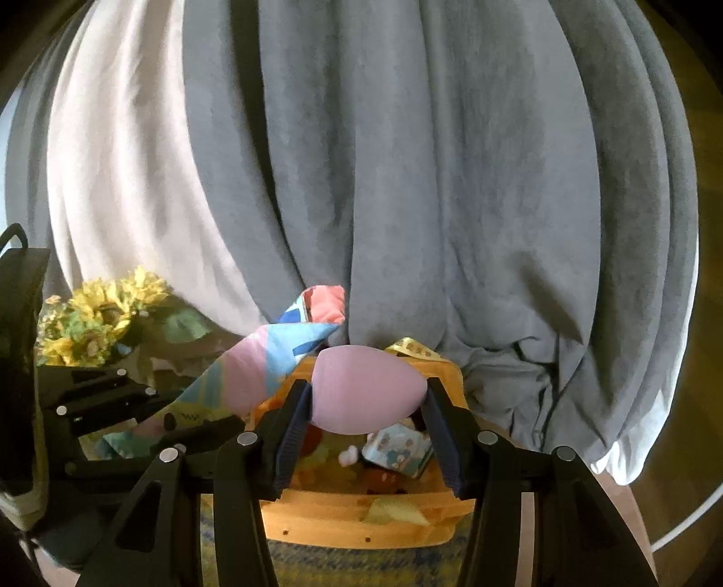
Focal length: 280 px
- For the spot at pixel (187, 149) and the patterned cloth at (253, 375), how much farther from the camera is the first in inches? Answer in JSON.
- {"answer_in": 6.9}
- What is the depth value of the orange basket at (361, 515) in inches? Answer in JSON.
- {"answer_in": 6.6}
- Determine whether the spot at pixel (309, 145) is positioned at a distance of less than 5 inches from the camera. Answer in JSON.
- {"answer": false}
- What distance separates the pink egg-shaped sponge at (368, 388) from the camera in inches? Answer in JSON.
- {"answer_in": 3.7}
- Of the spot at pixel (412, 480) and the spot at pixel (489, 406), is the latter farther from the camera? Answer in JSON.
- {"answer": true}
- Estimate the distance between the camera and the spot at pixel (333, 401). Give it in inches. Answer in JSON.
- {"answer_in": 3.7}
